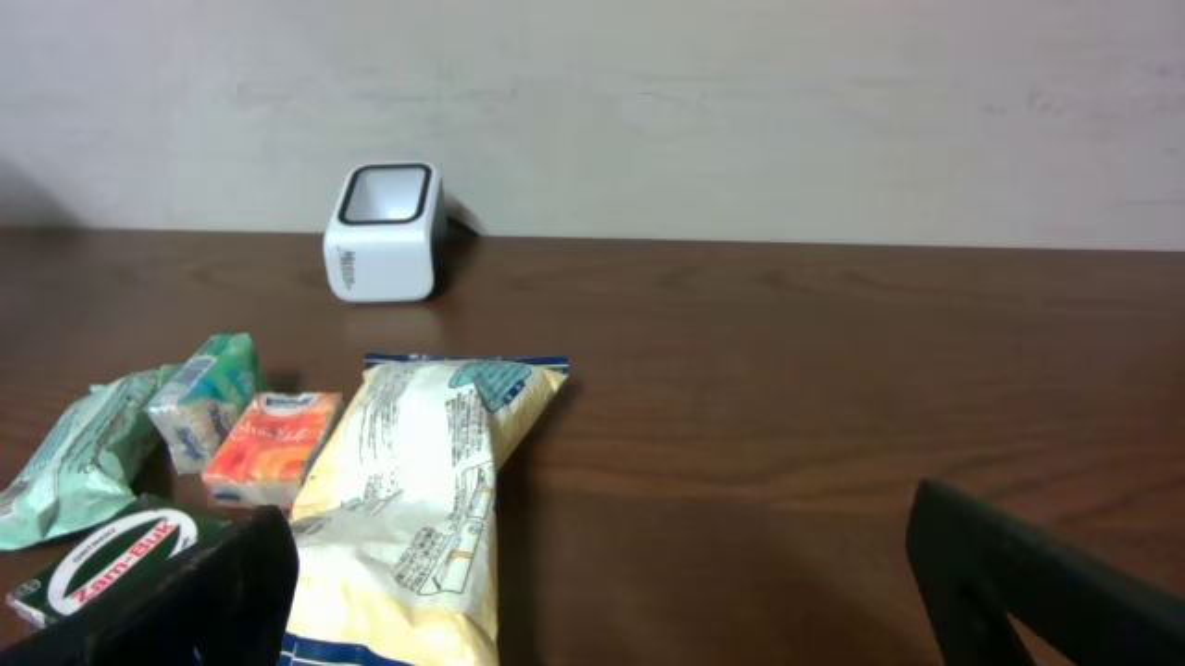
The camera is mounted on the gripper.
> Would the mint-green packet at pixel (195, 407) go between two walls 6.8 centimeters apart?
Yep.
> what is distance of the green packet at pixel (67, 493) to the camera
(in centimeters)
About 29.1 centimeters.
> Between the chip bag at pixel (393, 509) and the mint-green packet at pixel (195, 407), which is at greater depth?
The mint-green packet.
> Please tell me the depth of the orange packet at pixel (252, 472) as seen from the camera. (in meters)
About 0.301 meters.
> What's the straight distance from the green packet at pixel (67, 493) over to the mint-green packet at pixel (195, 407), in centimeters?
About 6.5 centimeters.
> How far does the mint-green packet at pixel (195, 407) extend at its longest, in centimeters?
About 7.0 centimeters.
